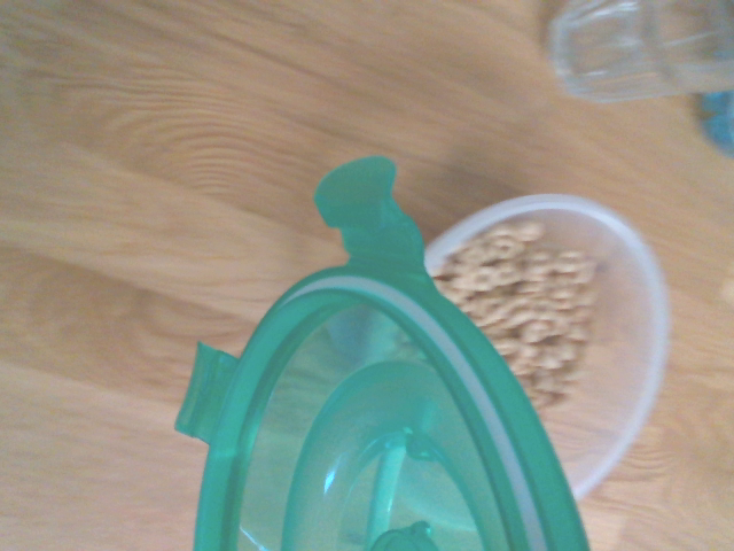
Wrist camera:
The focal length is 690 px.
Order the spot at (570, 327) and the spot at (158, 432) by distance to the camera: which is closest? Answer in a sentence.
Of the spot at (570, 327) and the spot at (158, 432), the camera is closer to the spot at (158, 432).
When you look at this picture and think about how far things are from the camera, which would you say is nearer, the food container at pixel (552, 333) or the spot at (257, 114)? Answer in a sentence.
In the comparison between the food container at pixel (552, 333) and the spot at (257, 114), the closer to the camera is the spot at (257, 114).
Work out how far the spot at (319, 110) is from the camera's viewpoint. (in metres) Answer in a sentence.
The spot at (319, 110) lies at roughly 0.376 m from the camera.
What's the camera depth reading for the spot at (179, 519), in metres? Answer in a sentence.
The spot at (179, 519) sits 0.377 m from the camera.
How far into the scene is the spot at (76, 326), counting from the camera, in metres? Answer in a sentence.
The image puts the spot at (76, 326) at a depth of 0.348 m.
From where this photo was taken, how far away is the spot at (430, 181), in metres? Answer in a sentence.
Seen from the camera, the spot at (430, 181) lies at a depth of 0.402 m.
